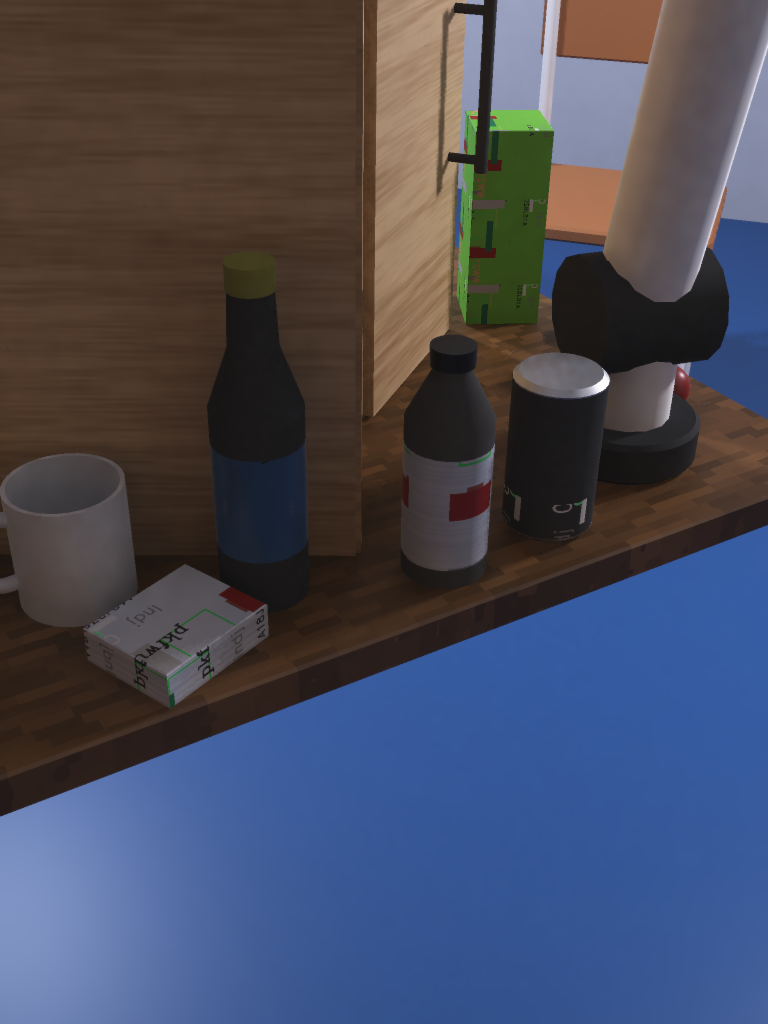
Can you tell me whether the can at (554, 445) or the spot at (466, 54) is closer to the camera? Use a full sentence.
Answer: When the can at (554, 445) and the spot at (466, 54) are compared by distance to the camera, the closer is the can at (554, 445).
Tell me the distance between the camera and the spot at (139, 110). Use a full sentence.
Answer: As far as I can tell, the spot at (139, 110) is 67.9 centimeters from the camera.
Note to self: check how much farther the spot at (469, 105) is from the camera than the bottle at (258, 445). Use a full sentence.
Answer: Relative to the bottle at (258, 445), the spot at (469, 105) is further back by 312.8 centimeters.
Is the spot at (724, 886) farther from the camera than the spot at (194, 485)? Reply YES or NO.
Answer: YES
